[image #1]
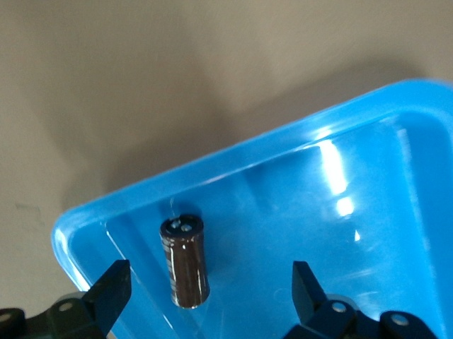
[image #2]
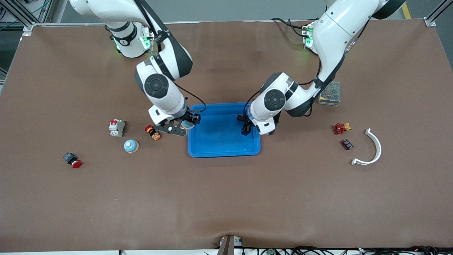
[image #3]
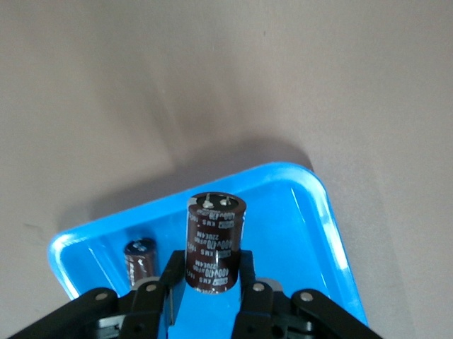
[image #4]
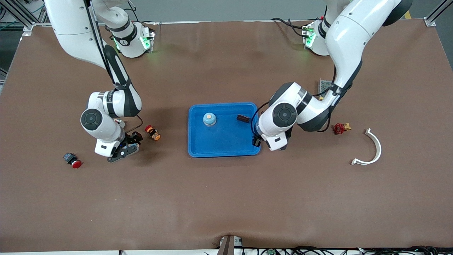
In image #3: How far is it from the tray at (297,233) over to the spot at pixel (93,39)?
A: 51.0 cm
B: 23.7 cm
B
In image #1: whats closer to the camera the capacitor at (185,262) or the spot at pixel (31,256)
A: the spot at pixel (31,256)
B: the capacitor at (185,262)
B
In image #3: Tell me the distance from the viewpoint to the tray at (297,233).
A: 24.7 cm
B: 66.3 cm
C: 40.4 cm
A
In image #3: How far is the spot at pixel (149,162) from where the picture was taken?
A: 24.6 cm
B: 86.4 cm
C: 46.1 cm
A
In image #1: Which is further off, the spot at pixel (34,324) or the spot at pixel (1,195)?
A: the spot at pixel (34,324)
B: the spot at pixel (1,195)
B
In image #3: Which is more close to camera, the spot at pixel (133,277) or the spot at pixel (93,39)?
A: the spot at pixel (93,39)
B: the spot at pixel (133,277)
A
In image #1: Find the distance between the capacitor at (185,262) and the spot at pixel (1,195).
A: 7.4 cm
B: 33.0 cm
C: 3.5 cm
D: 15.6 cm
D
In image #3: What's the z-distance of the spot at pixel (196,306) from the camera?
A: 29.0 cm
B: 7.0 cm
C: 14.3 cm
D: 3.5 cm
A
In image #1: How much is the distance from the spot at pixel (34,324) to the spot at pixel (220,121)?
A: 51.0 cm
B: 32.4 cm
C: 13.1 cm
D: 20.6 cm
C
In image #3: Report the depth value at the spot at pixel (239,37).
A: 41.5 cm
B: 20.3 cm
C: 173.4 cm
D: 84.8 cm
B
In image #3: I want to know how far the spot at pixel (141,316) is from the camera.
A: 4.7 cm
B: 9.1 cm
B
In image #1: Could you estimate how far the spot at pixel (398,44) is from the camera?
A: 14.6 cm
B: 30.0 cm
A
